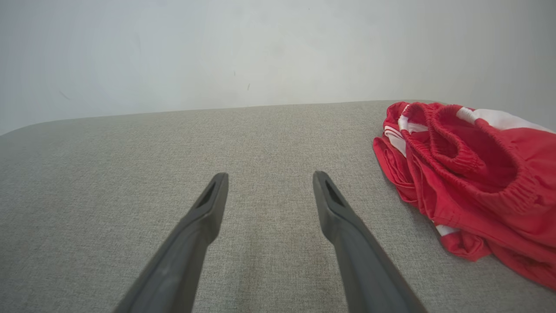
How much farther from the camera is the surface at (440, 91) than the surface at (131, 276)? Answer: Depth difference is 37.9 centimeters.
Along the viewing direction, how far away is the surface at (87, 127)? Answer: The camera is 37.5 centimeters from the surface at (87, 127).
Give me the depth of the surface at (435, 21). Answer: The camera is 46.4 centimeters from the surface at (435, 21).
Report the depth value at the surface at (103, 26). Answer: Looks like 51.2 centimeters.
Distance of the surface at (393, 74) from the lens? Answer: 53.3 centimeters.
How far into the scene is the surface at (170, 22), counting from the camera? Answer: It's about 50.2 centimeters away.
